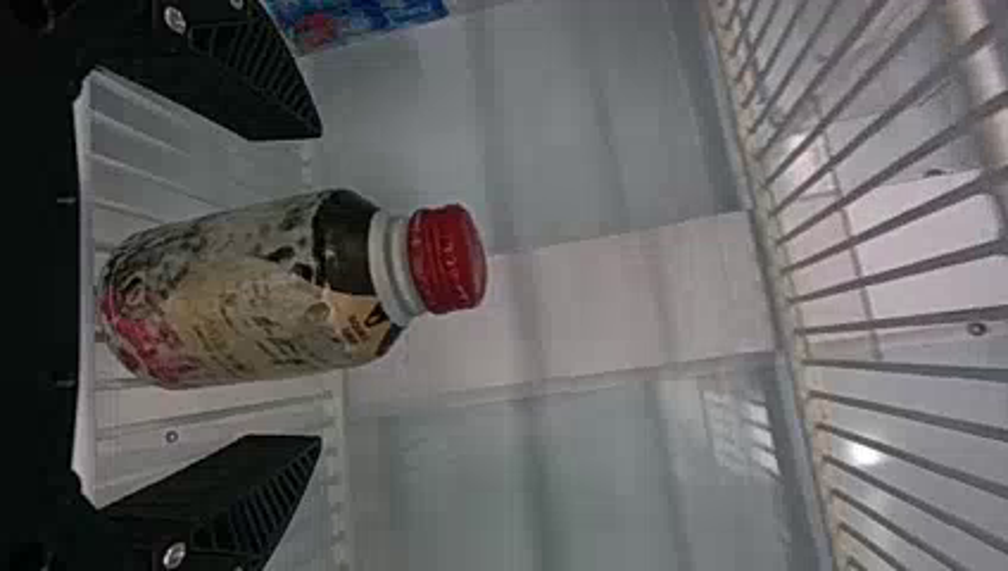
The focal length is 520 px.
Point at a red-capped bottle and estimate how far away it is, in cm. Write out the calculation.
Pixel: (236, 291)
Edges: (275, 200), (304, 374)
Apparent size = √((304 − 275)² + (374 − 200)²) = 176 px
Actual size ≈ 6.3 cm
Distance = focal length × actual size / apparent size = 520 × 6.3 / 176 = 18.6 cm
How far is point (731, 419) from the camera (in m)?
0.310
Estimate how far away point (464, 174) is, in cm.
35.5
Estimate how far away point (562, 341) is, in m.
0.316
